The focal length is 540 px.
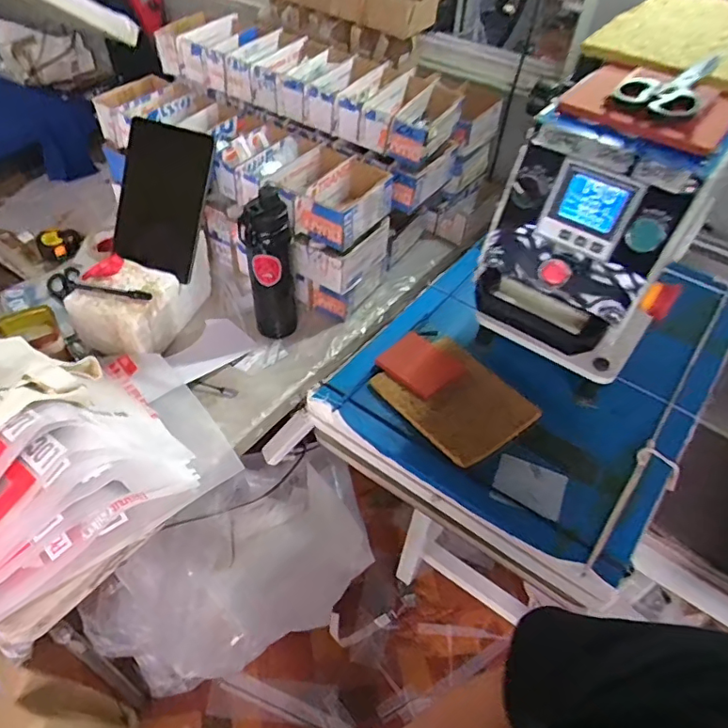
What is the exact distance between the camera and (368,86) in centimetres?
107.6

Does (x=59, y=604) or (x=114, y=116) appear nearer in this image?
(x=59, y=604)

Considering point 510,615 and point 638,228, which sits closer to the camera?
point 638,228

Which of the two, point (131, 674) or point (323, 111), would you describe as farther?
point (131, 674)

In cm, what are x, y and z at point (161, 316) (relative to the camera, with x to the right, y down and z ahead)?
(-35.2, -7.9, 92.8)

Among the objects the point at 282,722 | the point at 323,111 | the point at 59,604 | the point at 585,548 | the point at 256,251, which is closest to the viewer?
the point at 585,548

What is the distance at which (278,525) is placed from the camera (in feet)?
4.188

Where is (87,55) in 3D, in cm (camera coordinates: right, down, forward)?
(-93.1, -102.7, 186.0)

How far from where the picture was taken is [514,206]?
534 millimetres

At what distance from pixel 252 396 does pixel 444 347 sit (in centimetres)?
35.9

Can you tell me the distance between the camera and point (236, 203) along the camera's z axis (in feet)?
3.344

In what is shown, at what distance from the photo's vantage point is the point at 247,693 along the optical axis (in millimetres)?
1213

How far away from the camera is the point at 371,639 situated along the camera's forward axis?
1.330 m

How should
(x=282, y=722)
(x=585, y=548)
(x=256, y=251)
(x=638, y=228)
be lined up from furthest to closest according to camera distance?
(x=282, y=722) > (x=256, y=251) > (x=585, y=548) > (x=638, y=228)

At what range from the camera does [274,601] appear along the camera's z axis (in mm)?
977

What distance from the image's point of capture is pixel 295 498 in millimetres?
1288

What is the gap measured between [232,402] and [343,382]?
0.284 m

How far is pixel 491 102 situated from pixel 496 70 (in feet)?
0.243

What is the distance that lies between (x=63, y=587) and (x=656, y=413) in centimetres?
82.2

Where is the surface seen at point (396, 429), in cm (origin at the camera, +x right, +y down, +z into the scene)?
(3.9, 8.3, 66.5)

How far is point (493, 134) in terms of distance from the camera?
119.6cm

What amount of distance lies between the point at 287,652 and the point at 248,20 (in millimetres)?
1458

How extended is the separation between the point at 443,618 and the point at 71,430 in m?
1.134
